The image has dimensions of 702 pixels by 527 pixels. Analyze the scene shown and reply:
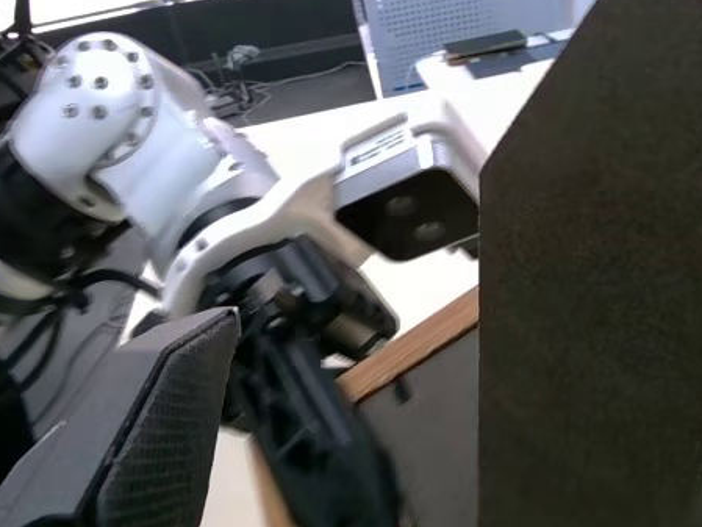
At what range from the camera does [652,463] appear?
0.304 ft

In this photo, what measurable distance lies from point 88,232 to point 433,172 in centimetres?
16.7

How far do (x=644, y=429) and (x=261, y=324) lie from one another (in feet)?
0.340

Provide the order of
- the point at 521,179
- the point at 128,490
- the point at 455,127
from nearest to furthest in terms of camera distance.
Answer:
the point at 128,490 < the point at 521,179 < the point at 455,127

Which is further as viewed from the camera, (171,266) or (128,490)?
(171,266)

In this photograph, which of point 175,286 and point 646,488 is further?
point 175,286

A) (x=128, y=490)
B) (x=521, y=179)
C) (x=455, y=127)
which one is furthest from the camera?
(x=455, y=127)

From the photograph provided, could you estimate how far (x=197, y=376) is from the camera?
8.5cm

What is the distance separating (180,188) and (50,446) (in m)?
0.168

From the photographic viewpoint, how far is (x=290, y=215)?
0.186 metres

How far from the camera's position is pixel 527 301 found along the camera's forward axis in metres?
0.096

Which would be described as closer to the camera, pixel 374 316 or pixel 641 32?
pixel 641 32

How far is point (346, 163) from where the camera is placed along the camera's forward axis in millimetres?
191

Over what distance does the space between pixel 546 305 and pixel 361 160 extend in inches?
4.10

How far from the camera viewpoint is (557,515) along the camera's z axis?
110 mm

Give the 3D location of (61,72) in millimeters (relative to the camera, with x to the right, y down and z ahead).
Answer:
(-108, -71, 235)

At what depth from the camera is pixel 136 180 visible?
235 mm

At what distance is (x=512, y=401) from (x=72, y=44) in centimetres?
21.6

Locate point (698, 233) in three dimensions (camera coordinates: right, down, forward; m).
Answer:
(0.046, -0.004, 0.079)

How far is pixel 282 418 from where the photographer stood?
0.156 meters

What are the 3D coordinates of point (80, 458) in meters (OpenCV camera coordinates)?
(-0.028, 0.020, 0.065)

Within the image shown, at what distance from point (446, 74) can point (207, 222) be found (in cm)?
72.0

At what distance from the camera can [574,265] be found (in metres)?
0.090
